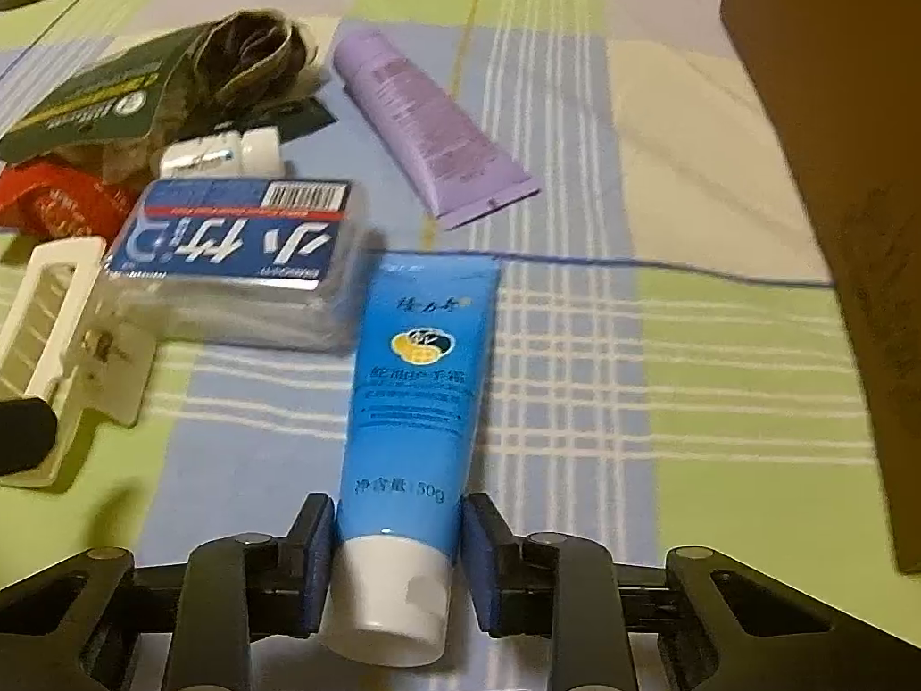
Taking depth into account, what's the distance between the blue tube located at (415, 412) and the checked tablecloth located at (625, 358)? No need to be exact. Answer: About 8 centimetres.
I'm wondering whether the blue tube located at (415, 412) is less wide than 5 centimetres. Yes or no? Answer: Yes.
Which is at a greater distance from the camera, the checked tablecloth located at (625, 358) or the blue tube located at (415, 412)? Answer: The checked tablecloth.
